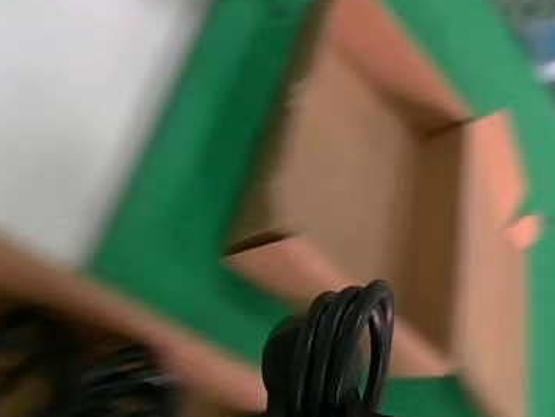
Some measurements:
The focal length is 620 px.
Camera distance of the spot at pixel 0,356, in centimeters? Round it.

Around 26 cm.

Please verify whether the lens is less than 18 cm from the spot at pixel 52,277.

no

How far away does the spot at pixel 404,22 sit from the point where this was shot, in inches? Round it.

About 26 in.

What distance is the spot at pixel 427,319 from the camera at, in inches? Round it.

19 in from the camera.

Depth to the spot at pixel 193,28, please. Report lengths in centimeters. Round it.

That's 43 cm.

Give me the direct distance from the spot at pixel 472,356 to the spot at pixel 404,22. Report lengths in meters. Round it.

I'd say 0.36 m.

